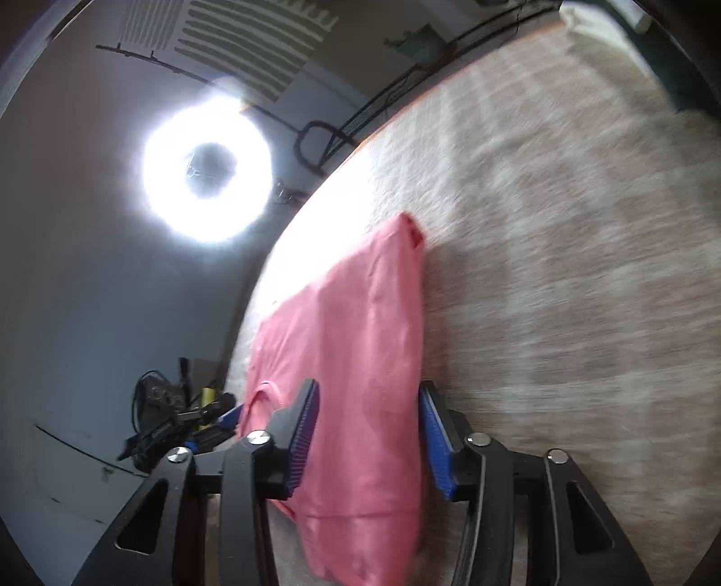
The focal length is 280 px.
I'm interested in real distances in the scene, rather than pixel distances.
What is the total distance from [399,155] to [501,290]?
18.4cm

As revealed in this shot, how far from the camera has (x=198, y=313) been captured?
2253mm

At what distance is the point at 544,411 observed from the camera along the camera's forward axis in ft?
0.223

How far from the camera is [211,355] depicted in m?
2.362

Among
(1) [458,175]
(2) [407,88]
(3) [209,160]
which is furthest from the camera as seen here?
(2) [407,88]

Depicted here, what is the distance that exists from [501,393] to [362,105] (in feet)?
4.895

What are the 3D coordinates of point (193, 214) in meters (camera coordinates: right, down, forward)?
(-0.373, -0.218, 0.506)

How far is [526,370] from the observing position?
7.9 centimetres

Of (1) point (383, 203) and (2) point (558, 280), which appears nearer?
(2) point (558, 280)

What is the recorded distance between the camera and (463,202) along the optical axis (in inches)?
5.25

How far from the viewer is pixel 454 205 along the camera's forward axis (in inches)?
5.44

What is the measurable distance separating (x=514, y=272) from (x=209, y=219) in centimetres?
61.8

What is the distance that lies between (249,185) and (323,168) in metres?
0.603

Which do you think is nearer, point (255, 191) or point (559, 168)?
point (559, 168)

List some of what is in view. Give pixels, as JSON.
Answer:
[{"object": "bright ring light", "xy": [207, 168]}]

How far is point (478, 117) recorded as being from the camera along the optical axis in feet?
0.497

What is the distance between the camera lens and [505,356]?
0.087 m

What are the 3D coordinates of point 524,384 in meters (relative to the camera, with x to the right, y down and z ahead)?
(0.054, 0.023, 0.077)
